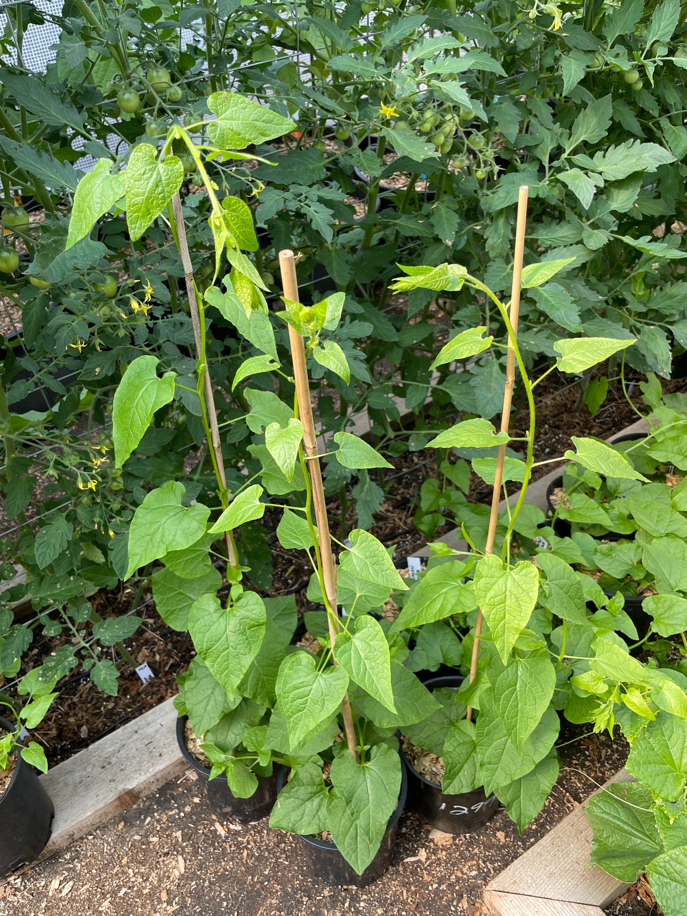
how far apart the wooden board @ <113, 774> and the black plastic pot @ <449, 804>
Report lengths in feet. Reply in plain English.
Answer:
I'd say 1.7ft.
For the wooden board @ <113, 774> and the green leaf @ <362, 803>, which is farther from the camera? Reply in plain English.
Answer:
The wooden board is the more distant one.
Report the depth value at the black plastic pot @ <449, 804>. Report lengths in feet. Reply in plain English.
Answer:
I'd say 4.6ft.
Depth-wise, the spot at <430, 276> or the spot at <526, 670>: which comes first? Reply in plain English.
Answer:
The spot at <430, 276> is closer to the camera.
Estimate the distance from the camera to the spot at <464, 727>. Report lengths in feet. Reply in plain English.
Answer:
Roughly 4.3ft.
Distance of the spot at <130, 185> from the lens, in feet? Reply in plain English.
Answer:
Close to 2.8ft.
